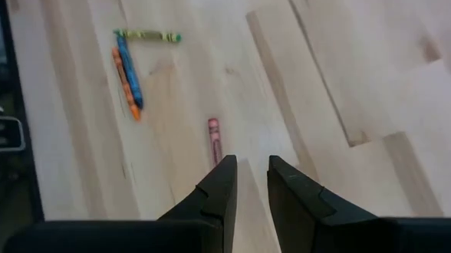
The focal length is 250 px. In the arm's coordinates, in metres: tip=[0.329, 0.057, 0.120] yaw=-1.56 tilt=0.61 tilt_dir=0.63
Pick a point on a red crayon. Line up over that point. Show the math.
Red crayon: at (213, 123)
Spot straight below the gripper: (296, 164)
Gap right in the image ~ -0.077 m
Gap up in the image ~ 0.039 m
Image right, in the arm's axes = (cos(yaw), sin(yaw)) = (cos(-1.56), sin(-1.56)) = (0.011, -1.000)
Image up, in the arm's axes = (-sin(yaw), cos(yaw)) = (1.000, 0.011)
Move = gap right * image right + gap up * image up = -0.077 * (0.011, -1.000) + 0.039 * (1.000, 0.011) = (0.038, 0.077) m
Goal = tip + move = (0.329, 0.057) + (0.038, 0.077) = (0.367, 0.134) m
Length of the move = sqrt(0.038**2 + 0.077**2) = 0.086 m
Already lined up (within 0.02 m)? 0.086 >= 0.02, so no
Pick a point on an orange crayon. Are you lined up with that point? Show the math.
Orange crayon: at (116, 55)
Spot straight below the gripper: (296, 164)
Gap right in the image ~ -0.197 m
Gap up in the image ~ 0.123 m
Image right, in the arm's axes = (cos(yaw), sin(yaw)) = (cos(-1.56), sin(-1.56)) = (0.011, -1.000)
Image up, in the arm's axes = (-sin(yaw), cos(yaw)) = (1.000, 0.011)
Move = gap right * image right + gap up * image up = -0.197 * (0.011, -1.000) + 0.123 * (1.000, 0.011) = (0.121, 0.198) m
Goal = tip + move = (0.329, 0.057) + (0.121, 0.198) = (0.450, 0.255) m
Length of the move = sqrt(0.121**2 + 0.198**2) = 0.232 m
Lined up (within 0.02 m)? 0.232 >= 0.02, so no
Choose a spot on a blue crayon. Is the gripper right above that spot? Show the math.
Blue crayon: at (131, 75)
Spot straight below the gripper: (296, 164)
Gap right in the image ~ -0.174 m
Gap up in the image ~ 0.098 m
Image right, in the arm's axes = (cos(yaw), sin(yaw)) = (cos(-1.56), sin(-1.56)) = (0.011, -1.000)
Image up, in the arm's axes = (-sin(yaw), cos(yaw)) = (1.000, 0.011)
Move = gap right * image right + gap up * image up = -0.174 * (0.011, -1.000) + 0.098 * (1.000, 0.011) = (0.096, 0.175) m
Goal = tip + move = (0.329, 0.057) + (0.096, 0.175) = (0.425, 0.232) m
Length of the move = sqrt(0.096**2 + 0.175**2) = 0.200 m
Lined up (within 0.02 m)? 0.200 >= 0.02, so no
